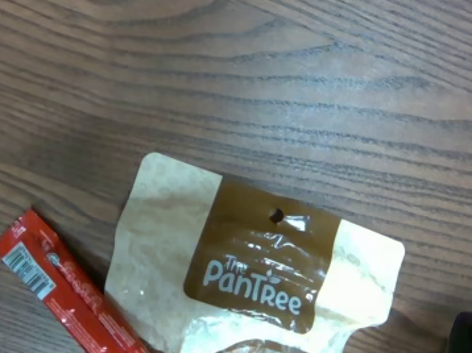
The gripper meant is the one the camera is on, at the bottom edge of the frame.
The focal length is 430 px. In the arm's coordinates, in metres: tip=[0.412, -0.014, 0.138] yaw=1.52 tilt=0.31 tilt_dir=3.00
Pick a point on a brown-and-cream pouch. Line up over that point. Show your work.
Brown-and-cream pouch: pixel (248, 277)
Where the gripper would land: (204, 214)
Gap right in the image ~ 0.023 m
Gap up in the image ~ -0.031 m
Image right, in the arm's axes = (cos(yaw), sin(yaw)) = (cos(1.52), sin(1.52)) = (0.051, 0.999)
Image up, in the arm's axes = (-sin(yaw), cos(yaw)) = (-0.999, 0.051)
Move = gap right * image right + gap up * image up = 0.023 * (0.051, 0.999) + (-0.031) * (-0.999, 0.051) = (0.032, 0.021) m
Target = tip + move = (0.412, -0.014) + (0.032, 0.021) = (0.444, 0.007) m
Distance to move = sqrt(0.032**2 + 0.021**2) = 0.038 m
Lined up before moving (within 0.02 m)? 0.038 >= 0.02, so no
